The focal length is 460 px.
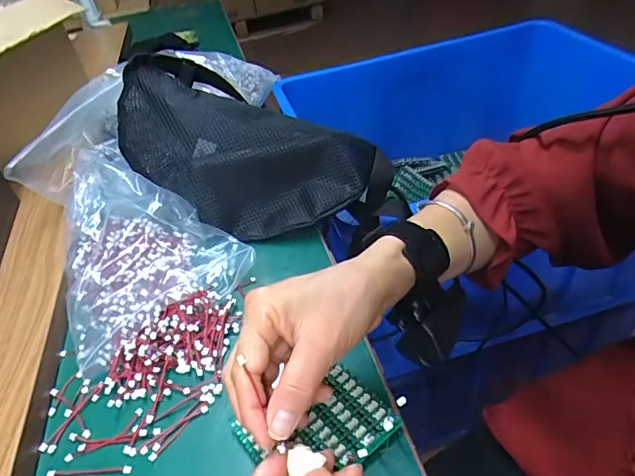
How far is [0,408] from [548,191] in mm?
419

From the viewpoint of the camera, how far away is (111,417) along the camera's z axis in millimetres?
341

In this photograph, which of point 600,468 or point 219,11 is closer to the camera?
point 600,468

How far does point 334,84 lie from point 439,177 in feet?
1.00

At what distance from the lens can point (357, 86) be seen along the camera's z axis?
39.77 inches

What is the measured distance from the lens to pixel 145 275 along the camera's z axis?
0.41 metres

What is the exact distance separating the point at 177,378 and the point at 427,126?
1.11 metres

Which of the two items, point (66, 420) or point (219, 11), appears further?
point (219, 11)

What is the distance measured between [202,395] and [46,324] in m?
0.16

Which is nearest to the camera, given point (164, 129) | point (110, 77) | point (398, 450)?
point (398, 450)

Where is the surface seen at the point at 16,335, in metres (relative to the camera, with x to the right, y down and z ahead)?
(-0.248, 0.081, 0.381)

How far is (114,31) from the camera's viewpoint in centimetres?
105.1

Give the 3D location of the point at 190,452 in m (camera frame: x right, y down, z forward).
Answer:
(-0.086, 0.146, 0.314)

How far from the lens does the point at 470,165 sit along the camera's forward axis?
365 millimetres

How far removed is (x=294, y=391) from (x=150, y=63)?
0.40 meters

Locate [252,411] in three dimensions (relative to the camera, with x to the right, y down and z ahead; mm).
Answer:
(-35, 94, 252)

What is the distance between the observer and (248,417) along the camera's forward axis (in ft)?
0.83

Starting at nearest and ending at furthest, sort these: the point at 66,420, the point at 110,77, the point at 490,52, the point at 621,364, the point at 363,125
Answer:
1. the point at 66,420
2. the point at 621,364
3. the point at 110,77
4. the point at 490,52
5. the point at 363,125

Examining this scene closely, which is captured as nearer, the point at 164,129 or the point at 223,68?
the point at 164,129

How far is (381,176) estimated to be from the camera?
1.589ft

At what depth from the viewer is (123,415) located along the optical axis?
0.34m

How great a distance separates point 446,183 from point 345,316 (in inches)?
5.89

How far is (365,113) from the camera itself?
116.3 cm
